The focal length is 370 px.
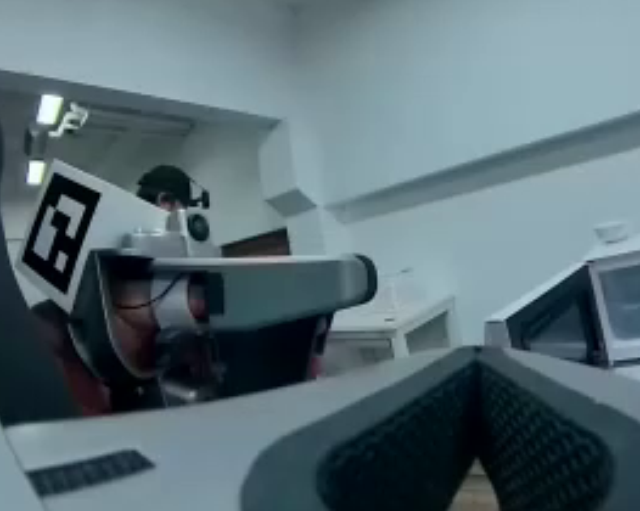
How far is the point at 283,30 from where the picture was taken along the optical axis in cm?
264.1

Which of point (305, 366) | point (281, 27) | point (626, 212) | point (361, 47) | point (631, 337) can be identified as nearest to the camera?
point (305, 366)

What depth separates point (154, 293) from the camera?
0.610ft

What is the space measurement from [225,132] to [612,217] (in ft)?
11.515

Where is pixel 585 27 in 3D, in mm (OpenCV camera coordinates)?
(1168, -1074, 1190)

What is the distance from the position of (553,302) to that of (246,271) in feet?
1.795

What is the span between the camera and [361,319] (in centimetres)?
202.4

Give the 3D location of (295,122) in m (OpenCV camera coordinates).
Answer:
(-0.211, -0.924, 2.645)

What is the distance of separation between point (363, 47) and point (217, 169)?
2.157m

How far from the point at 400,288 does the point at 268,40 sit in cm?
200.2

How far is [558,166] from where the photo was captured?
152.4cm

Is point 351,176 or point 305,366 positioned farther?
point 351,176

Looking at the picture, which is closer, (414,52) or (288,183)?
(414,52)

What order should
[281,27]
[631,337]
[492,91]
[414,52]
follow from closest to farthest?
[631,337]
[492,91]
[414,52]
[281,27]

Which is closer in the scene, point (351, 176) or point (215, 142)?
point (351, 176)

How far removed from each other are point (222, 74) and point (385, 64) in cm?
106.0

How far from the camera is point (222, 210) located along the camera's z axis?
3907 mm

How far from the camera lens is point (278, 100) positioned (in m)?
2.616

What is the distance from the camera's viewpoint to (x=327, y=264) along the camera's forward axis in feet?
0.578

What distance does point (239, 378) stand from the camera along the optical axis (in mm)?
224

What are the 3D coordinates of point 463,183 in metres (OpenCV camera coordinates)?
(0.792, -0.398, 1.964)

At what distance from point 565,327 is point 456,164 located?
147.8cm

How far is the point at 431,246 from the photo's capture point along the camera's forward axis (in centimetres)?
220.6
